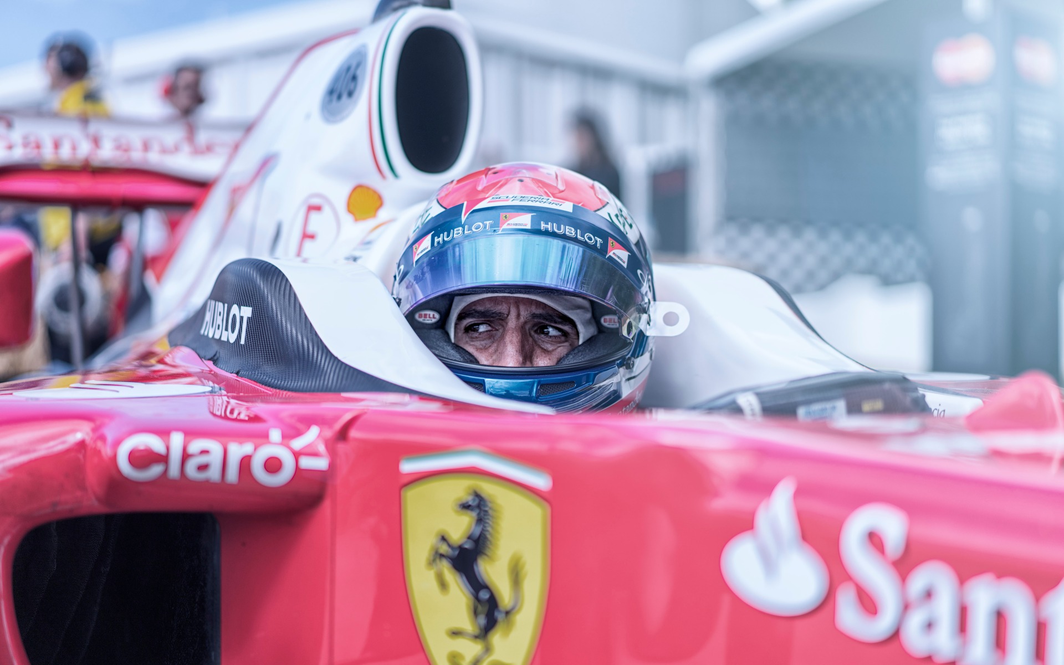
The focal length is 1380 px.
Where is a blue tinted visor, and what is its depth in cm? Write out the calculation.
Pixel: (520, 270)
Edge pixels: (401, 270), (635, 283)
Size in pixels = √((635 - 401)² + (283 - 270)²) = 234 px
Actual size ≈ 25.4 cm
Depth = focal length × actual size / size in pixels = 1380 × 25.4 / 234 = 149.8 cm
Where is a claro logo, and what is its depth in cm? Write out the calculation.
Pixel: (217, 458)
Edge pixels: (117, 458), (328, 458)
Size in pixels = 328 - 117 = 211 px
Actual size ≈ 17.9 cm
Depth = focal length × actual size / size in pixels = 1380 × 17.9 / 211 = 117.1 cm
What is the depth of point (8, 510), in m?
1.164
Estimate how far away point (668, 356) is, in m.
1.685
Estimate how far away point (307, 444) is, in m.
1.171
